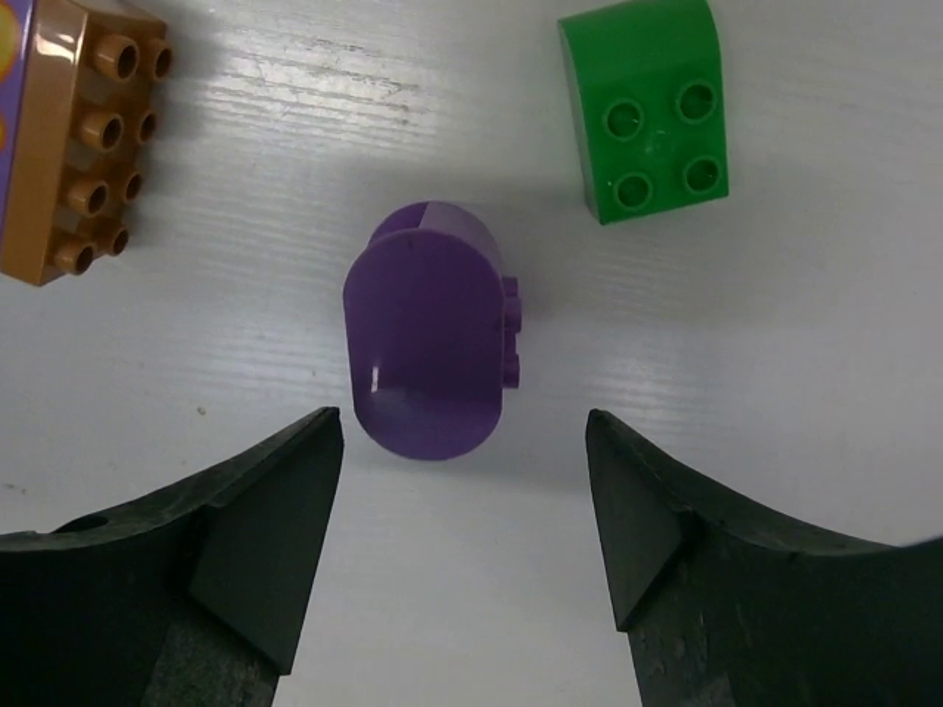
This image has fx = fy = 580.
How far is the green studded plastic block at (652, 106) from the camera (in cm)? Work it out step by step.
True size ≈ 3.4 cm
Opposite edges: (575, 119), (724, 95)
Apparent size = √((724 − 575)² + (119 − 95)²) = 151 px
Distance from the camera = focal length × true size ÷ apparent size = 580 × 3.4 ÷ 151 = 13.1 cm
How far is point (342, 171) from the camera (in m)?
0.153
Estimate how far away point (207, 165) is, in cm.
15.2
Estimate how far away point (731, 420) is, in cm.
18.8
